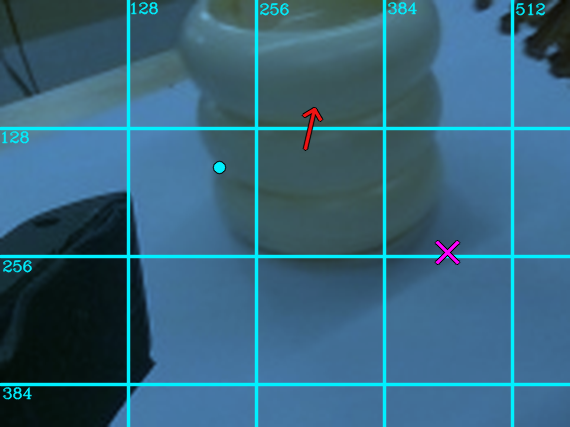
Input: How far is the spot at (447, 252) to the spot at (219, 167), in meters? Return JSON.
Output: {"result_m": 0.102}
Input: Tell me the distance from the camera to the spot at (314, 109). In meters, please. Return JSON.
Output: {"result_m": 0.256}
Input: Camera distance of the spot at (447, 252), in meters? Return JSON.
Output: {"result_m": 0.295}
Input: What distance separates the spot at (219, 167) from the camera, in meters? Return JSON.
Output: {"result_m": 0.306}
